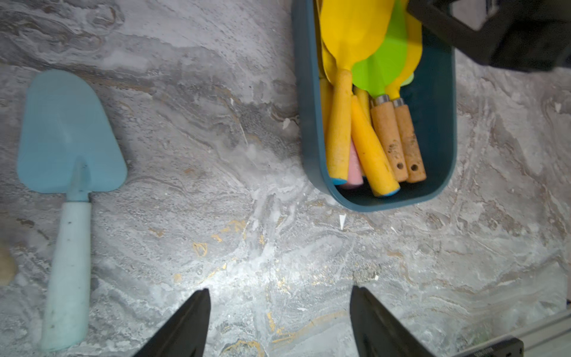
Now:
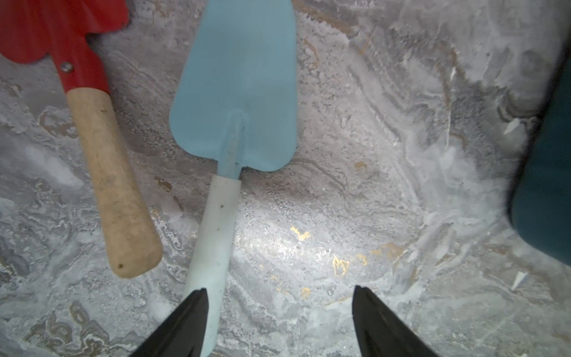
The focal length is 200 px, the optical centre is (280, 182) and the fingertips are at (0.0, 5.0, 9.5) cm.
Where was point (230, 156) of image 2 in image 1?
[73, 186]
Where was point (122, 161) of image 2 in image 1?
out of view
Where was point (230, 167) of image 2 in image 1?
[75, 194]
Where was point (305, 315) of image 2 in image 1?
[184, 297]
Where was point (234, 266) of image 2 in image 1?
[107, 274]
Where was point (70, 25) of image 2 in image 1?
out of view
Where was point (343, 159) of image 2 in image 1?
[174, 170]
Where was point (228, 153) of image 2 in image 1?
[74, 185]
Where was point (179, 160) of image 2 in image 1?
[37, 201]
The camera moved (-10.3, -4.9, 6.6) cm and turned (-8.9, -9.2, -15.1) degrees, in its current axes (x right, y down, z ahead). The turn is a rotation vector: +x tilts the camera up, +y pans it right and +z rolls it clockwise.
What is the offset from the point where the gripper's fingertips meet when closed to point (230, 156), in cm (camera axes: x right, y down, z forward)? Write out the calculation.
Match in image 1: (73, 186)
Lens distortion: small
Without the rotation = (73, 186) rotated by (8.9, 9.2, 15.1) degrees = (135, 112)
Parallax in x = 135 - 230 = -95 px
Pixels from centre = 135 - 280 = -145 px
Depth = (focal length · move right - pixels from centre · move ahead) / parallax = (200 · (-10.3) - (-145) · 6.6) / (-95) = (-2060 - (-957)) / (-95) = -1103 / (-95) = 11.6 cm
Right of the camera = (x - centre x) · depth / focal length = (230 - 280) · 11.6 / 200 = -2.9 cm
Down from the camera = (y - centre y) · depth / focal length = (156 - 182) · 11.6 / 200 = -1.5 cm
From the fingertips = (right, down, depth) - fingertips = (-2.9, -1.5, 11.6) - (0.0, 5.0, 9.5) = (-2.9, -6.5, 2.1) cm
Is that point where the fingertips would close? no
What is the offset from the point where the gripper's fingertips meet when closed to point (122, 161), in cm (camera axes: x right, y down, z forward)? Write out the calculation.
Match in image 1: out of view, so can't triangulate
Depth ≈ 10.1 cm
Right of the camera = (x - centre x) · depth / focal length = (122 - 280) · 10.1 / 200 = -8.0 cm
Down from the camera = (y - centre y) · depth / focal length = (161 - 182) · 10.1 / 200 = -1.1 cm
From the fingertips = (right, down, depth) - fingertips = (-8.0, -1.1, 10.1) - (0.0, 5.0, 9.5) = (-8.0, -6.1, 0.6) cm
Is that point where the fingertips would close? no
